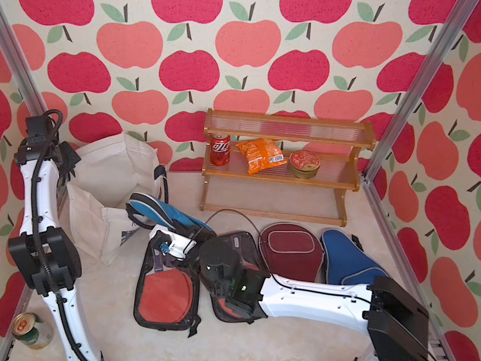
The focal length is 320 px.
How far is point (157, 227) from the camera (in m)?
0.632
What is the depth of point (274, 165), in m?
1.015
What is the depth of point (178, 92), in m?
1.018
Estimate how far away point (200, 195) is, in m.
1.130
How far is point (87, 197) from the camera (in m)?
0.857
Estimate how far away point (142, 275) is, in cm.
93.9
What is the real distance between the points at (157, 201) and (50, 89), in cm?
59.9
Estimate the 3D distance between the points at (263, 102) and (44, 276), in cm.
82.8
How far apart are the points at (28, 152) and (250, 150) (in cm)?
63.5
